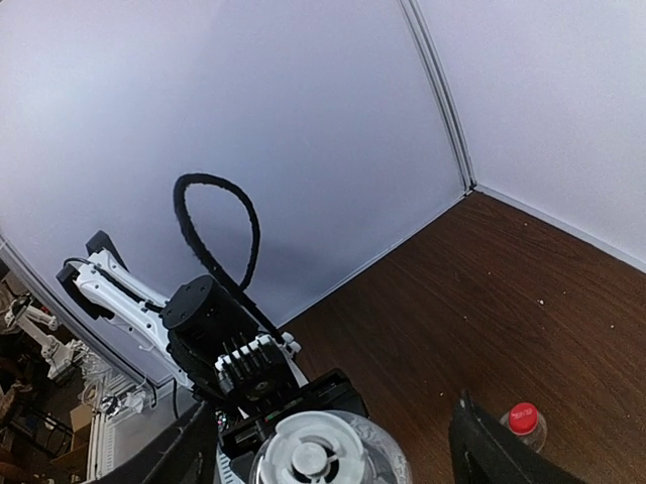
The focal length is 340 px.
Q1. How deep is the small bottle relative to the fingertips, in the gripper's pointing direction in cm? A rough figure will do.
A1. About 11 cm along the axis.

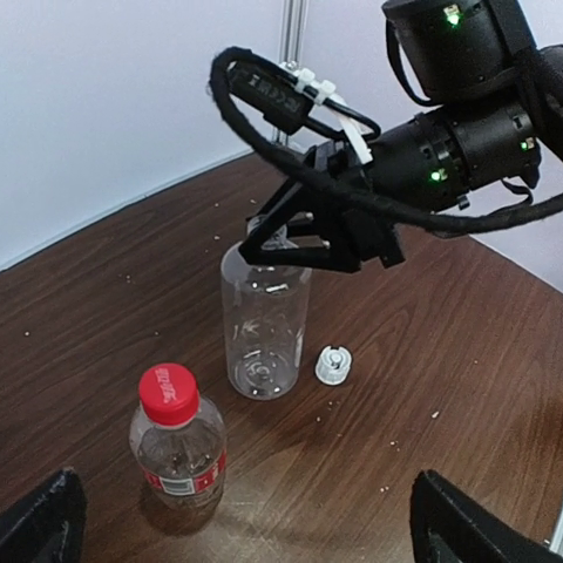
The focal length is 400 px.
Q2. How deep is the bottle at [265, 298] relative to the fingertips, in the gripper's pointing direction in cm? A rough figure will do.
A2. About 19 cm along the axis.

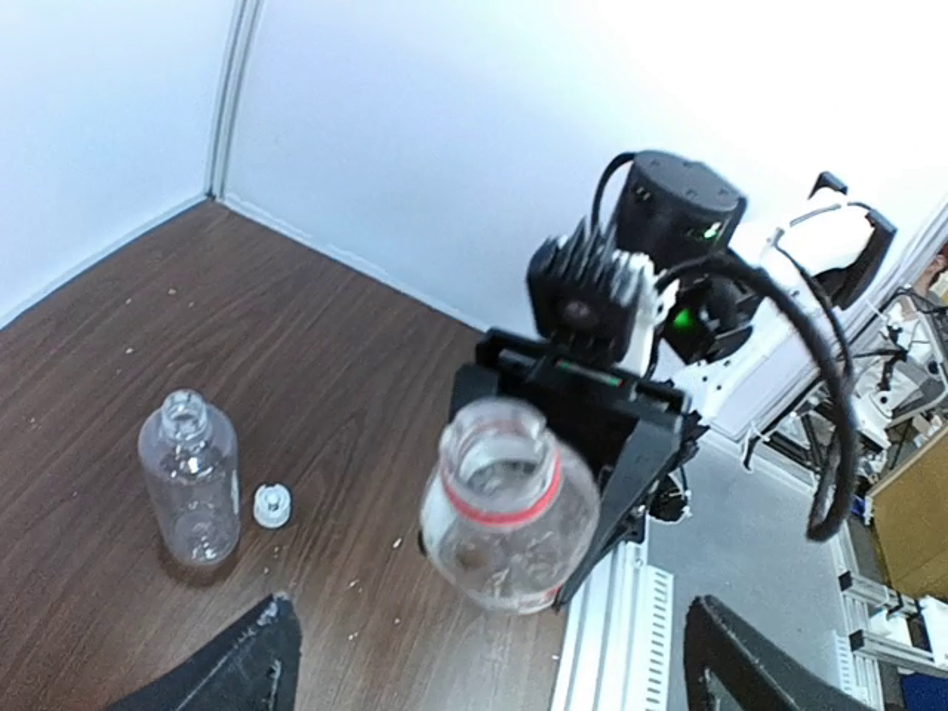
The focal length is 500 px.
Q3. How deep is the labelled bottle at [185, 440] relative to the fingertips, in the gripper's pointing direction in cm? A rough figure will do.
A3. About 15 cm along the axis.

